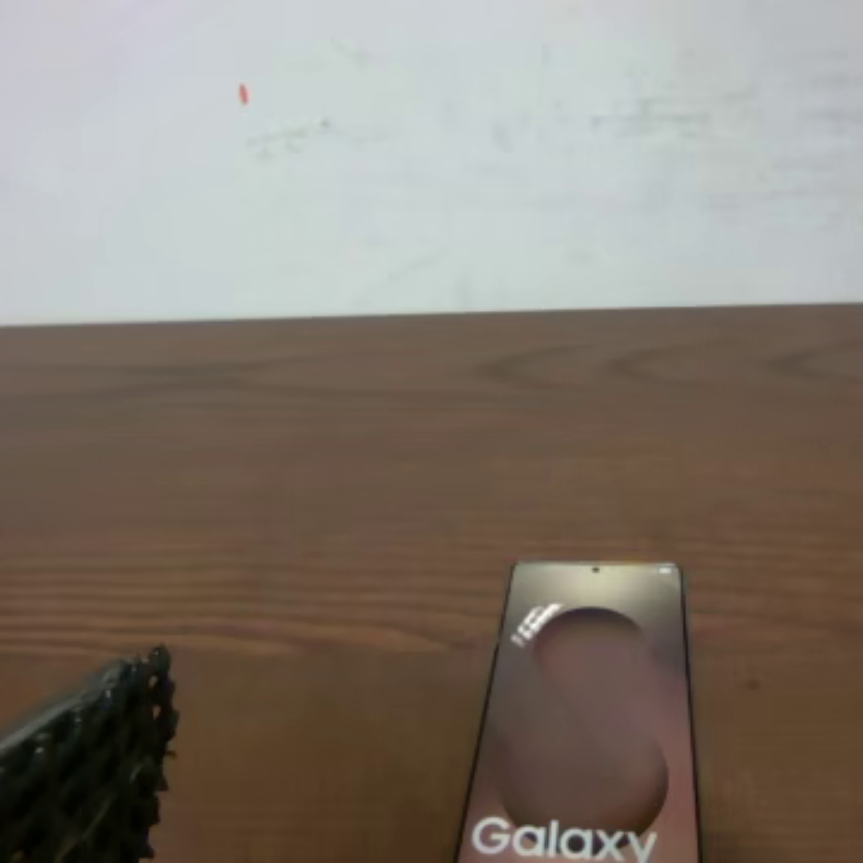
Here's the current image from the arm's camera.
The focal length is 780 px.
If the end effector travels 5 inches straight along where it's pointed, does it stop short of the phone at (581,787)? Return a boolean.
False
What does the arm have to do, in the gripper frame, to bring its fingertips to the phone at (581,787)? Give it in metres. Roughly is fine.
Shift 0.01 metres to the right, 0.15 metres down and 0.11 metres forward.
